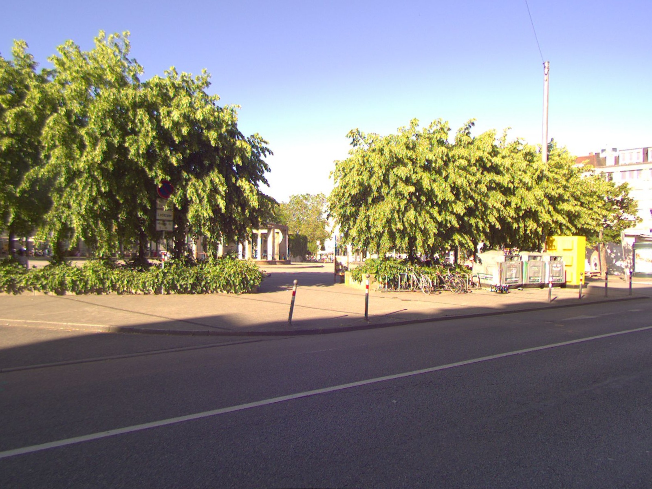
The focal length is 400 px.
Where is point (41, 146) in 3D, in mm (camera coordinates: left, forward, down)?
(8576, 11807, -2825)

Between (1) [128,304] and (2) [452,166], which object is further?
(2) [452,166]

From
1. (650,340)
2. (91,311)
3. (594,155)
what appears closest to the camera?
(650,340)

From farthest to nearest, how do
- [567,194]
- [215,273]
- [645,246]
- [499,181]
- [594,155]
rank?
[594,155]
[645,246]
[567,194]
[499,181]
[215,273]

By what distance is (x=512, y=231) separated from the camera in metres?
21.0

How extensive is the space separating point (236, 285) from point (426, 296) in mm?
6593

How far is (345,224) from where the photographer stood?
17377 millimetres

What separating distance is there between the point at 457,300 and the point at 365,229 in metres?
4.94

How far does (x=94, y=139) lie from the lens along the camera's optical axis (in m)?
11.3

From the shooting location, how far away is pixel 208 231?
14.0m

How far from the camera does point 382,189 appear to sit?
1600 centimetres

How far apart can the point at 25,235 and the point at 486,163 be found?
1758 centimetres

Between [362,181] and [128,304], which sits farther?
[362,181]

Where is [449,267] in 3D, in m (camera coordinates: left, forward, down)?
(-5.33, 17.59, 0.98)

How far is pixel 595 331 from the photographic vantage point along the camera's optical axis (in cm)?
801

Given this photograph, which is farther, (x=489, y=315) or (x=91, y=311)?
(x=489, y=315)

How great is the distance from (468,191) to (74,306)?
1470 cm

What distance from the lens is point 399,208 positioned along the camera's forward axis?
15721 mm

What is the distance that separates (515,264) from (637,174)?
224 feet

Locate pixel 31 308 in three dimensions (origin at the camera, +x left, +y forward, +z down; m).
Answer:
(7.00, 9.29, 1.47)

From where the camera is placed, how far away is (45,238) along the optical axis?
465 inches

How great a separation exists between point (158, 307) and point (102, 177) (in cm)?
438

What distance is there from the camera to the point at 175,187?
13.0m
